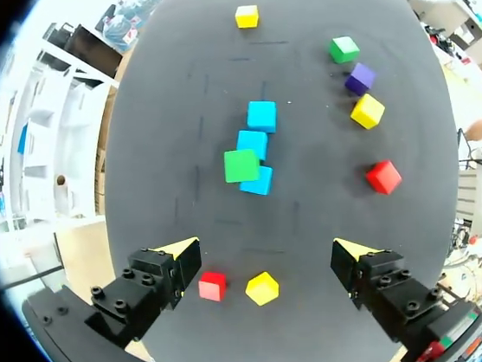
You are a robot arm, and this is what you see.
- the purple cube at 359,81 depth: 18.9 centimetres.
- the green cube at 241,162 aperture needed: 3.2 centimetres.
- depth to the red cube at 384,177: 18.4 centimetres.
